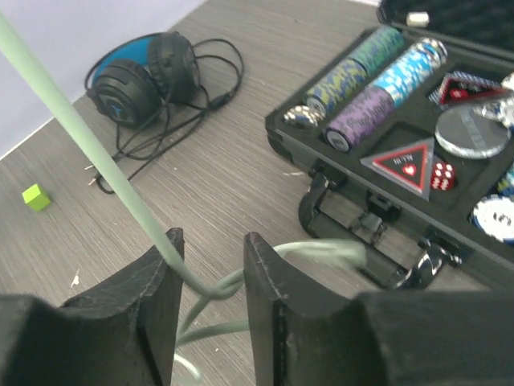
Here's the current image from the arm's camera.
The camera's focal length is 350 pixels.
In image terms, to be aligned with the gripper, the black headphones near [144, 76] must travel to the right.
The move from the ear cushion near [172, 64] to the black headphones near [144, 76] in camera left/right, up/down and forward/back is 0.04m left, 0.02m down and 0.00m forward.
The ear cushion near [172, 64], as compared with the case near [500, 36], is found further to the left in the image.
